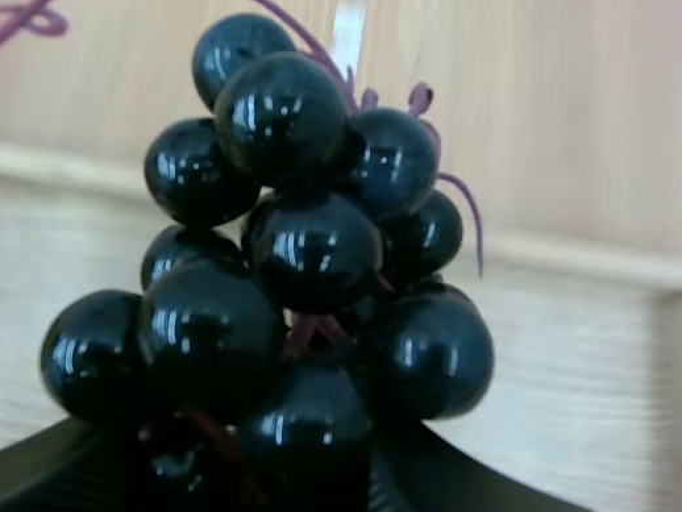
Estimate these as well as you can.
Measured from the camera, the point at [529, 412] is 163 mm away.
Measured from the camera, the point at [77, 449] is 74 mm away.
Measured from the camera, the point at [439, 212] is 106 mm away.
